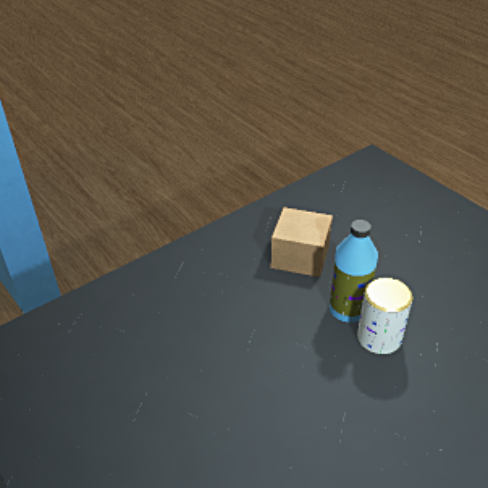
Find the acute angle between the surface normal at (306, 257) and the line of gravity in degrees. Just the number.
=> 90
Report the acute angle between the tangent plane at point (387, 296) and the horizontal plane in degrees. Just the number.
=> 0
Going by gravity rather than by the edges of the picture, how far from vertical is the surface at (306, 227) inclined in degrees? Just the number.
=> 90
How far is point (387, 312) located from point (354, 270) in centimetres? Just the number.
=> 8.7
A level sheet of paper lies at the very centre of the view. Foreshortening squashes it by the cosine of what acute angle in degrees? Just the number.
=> 49
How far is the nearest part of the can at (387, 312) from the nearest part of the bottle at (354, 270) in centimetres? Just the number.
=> 1.2
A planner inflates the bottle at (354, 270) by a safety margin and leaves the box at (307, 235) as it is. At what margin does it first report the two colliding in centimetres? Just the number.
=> 5.5
